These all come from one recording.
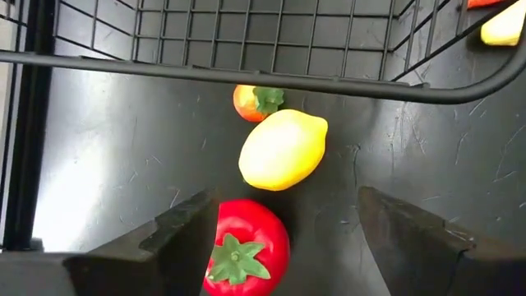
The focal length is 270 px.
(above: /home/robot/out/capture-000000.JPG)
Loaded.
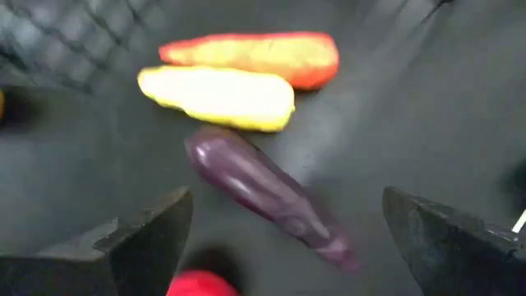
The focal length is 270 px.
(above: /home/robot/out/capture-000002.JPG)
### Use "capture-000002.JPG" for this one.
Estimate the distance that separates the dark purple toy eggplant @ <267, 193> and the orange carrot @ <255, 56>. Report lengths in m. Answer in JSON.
{"value_m": 0.101}

